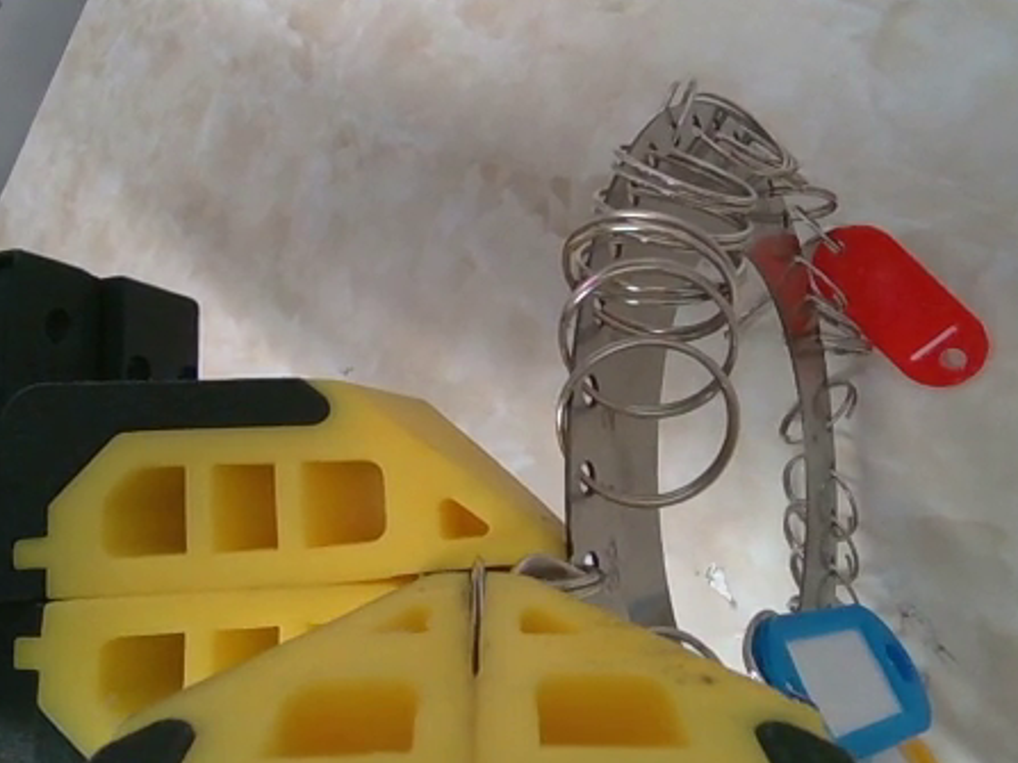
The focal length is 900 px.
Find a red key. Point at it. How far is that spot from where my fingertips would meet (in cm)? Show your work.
Where the fingertips would meet: at (480, 623), depth ≈ 9.3 cm
Red key: at (907, 310), depth ≈ 21.9 cm
Ahead = object depth − fingertip depth = 21.9 − 9.3 = 12.6 cm
Right of the fingertips ≈ 10.6 cm
Down from the fingertips ≈ -2.9 cm
Total distance = √(ahead² + right² + down²) = √(12.6² + 10.6² + (-2.9)²) = 16.7 cm
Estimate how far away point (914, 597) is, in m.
0.218
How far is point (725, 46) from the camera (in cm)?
29.3
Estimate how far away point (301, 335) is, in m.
0.396
